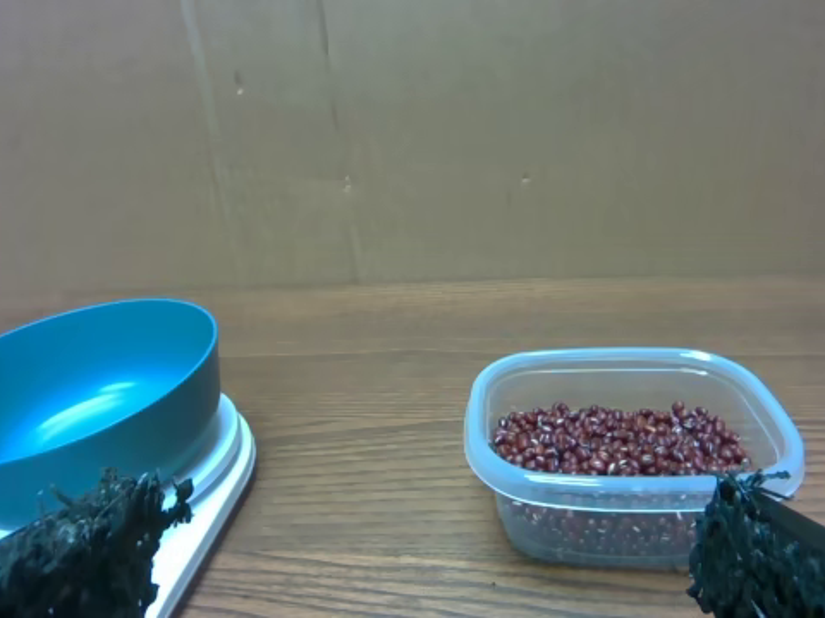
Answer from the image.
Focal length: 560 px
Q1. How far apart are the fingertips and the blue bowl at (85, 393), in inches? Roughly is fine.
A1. Roughly 15 inches.

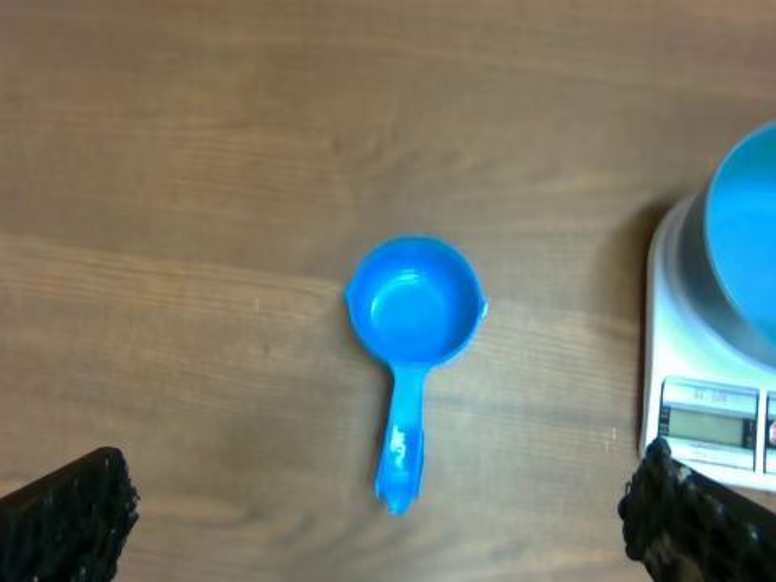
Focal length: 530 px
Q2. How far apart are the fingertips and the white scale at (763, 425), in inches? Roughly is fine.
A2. Roughly 15 inches.

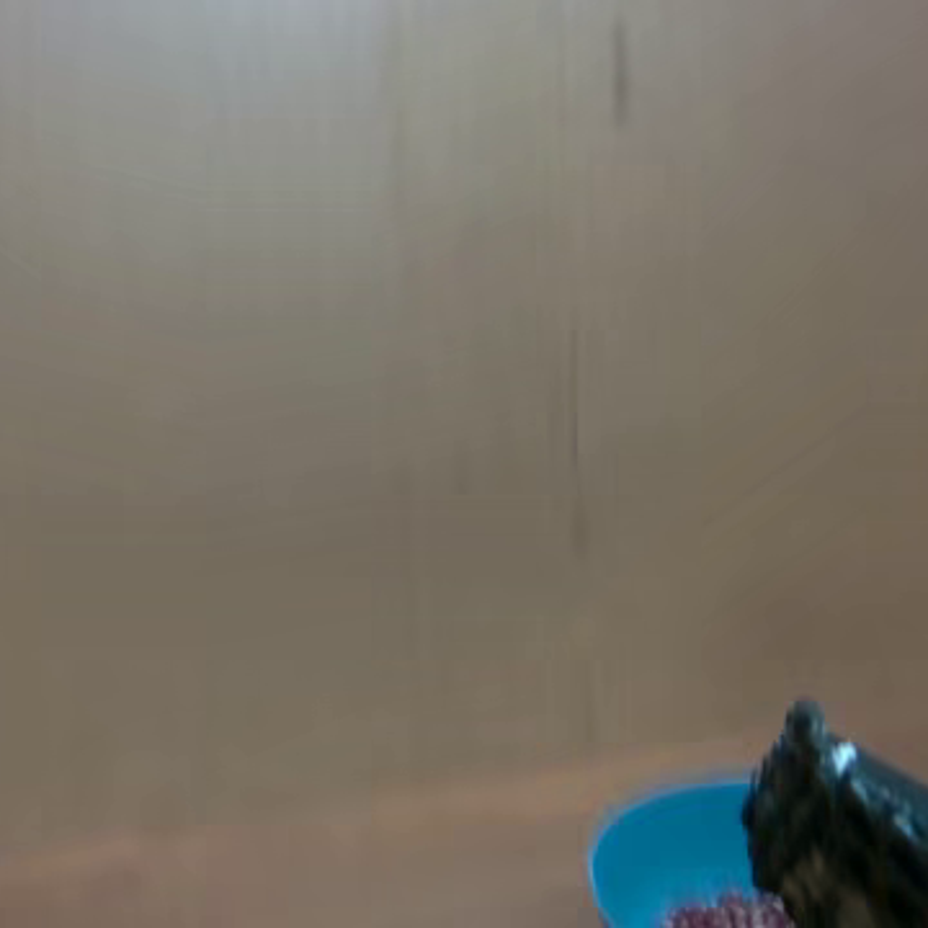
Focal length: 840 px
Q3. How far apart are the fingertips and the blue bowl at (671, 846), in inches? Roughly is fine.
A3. Roughly 15 inches.

